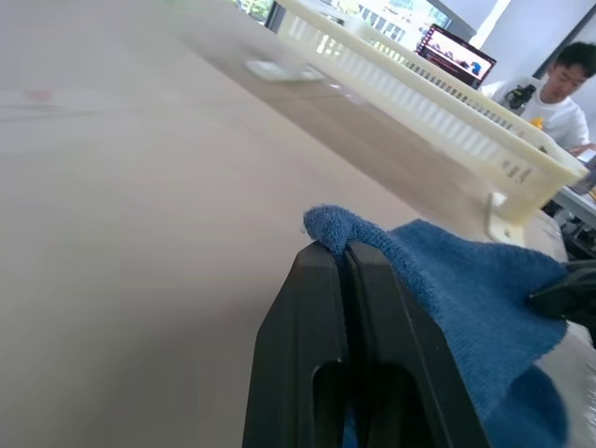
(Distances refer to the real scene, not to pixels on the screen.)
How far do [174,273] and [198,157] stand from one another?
3.63 inches

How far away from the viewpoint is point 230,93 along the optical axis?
12.46 inches

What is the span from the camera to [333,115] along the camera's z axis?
401 mm

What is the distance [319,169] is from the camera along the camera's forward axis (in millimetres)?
294

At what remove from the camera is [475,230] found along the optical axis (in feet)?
1.190

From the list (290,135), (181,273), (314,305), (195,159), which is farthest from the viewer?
(290,135)

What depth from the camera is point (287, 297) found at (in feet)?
0.227

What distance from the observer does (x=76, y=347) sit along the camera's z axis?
119mm

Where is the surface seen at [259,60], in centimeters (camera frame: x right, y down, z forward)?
(-4.4, -18.6, 42.1)

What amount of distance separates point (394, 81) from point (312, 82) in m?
0.140

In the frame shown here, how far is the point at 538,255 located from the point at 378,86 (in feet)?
0.772

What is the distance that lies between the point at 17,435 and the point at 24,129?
0.464 ft

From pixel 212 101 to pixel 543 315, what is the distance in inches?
10.22

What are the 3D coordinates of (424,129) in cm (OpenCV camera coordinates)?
(12.1, -9.1, 35.6)

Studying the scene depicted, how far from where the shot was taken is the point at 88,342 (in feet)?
0.398

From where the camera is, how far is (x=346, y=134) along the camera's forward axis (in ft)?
1.250

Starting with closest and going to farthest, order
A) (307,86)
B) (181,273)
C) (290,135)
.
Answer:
(181,273)
(290,135)
(307,86)

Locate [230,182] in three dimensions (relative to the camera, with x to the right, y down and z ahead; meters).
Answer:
(-0.041, -0.025, 0.223)

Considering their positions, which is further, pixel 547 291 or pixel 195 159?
pixel 195 159

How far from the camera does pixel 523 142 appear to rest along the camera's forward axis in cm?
30.7

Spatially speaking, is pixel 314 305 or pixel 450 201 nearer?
pixel 314 305

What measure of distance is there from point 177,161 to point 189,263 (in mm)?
76

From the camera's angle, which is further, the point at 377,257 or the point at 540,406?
the point at 540,406
